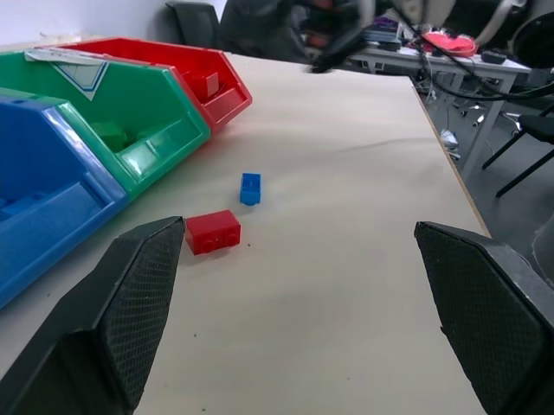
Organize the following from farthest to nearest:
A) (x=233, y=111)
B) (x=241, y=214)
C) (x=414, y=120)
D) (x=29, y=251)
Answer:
(x=414, y=120) > (x=233, y=111) > (x=241, y=214) > (x=29, y=251)

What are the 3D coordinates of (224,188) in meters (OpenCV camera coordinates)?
(-0.043, -0.017, 0.283)

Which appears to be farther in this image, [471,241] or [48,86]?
[48,86]

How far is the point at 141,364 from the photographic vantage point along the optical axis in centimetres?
6.9

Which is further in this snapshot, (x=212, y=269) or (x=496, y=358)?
(x=212, y=269)

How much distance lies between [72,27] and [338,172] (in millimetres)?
753

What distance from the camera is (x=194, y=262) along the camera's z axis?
0.208 meters

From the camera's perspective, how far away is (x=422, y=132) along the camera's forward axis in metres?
0.431

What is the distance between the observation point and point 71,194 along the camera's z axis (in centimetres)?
18.2

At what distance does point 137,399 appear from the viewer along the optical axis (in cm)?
6.7

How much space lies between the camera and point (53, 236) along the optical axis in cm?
16.7

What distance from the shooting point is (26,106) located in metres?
0.196

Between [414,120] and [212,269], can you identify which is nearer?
[212,269]

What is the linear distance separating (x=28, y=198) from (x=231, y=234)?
5.21 inches

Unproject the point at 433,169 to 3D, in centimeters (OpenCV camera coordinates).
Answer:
(15.6, -3.9, 34.1)

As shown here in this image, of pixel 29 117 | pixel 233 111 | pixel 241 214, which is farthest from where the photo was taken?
pixel 233 111

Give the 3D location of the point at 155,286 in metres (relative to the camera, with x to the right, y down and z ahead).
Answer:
(-0.027, 0.018, 0.077)

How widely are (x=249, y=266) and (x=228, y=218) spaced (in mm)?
35

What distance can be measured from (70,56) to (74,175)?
0.163 meters

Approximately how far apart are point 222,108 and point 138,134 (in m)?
0.092

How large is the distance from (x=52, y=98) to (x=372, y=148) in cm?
29.4

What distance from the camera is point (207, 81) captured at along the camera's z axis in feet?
1.112

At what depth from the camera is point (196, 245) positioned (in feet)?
0.690
